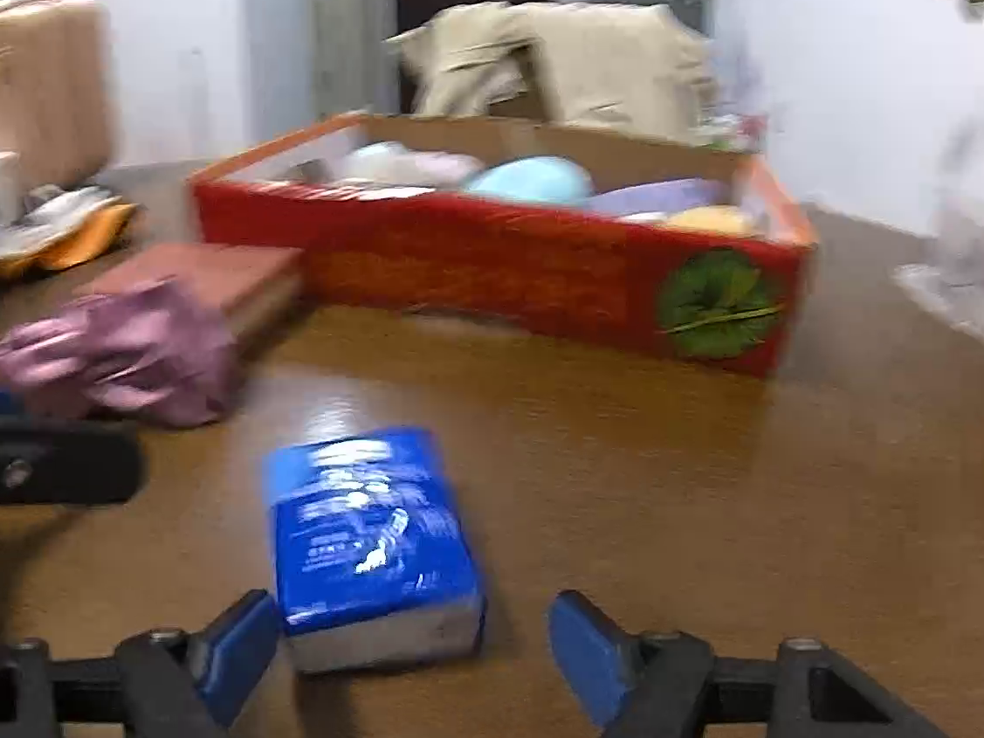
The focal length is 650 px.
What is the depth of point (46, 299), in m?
0.389
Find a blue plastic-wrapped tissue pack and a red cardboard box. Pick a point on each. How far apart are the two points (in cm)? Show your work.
Blue plastic-wrapped tissue pack: at (373, 536), depth ≈ 17.1 cm
Red cardboard box: at (530, 265), depth ≈ 29.4 cm
Offset in the image plane ≈ 12.6 cm
Depth offset = 29.4 − 17.1 = 12.3 cm
Distance = √(offset in the image plane² + depth offset²) = √(12.6² + 12.3²) = 17.6 cm
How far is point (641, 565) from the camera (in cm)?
20.0
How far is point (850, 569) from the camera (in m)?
0.191
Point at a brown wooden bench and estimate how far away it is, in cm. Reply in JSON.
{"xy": [722, 519], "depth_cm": 21.5}
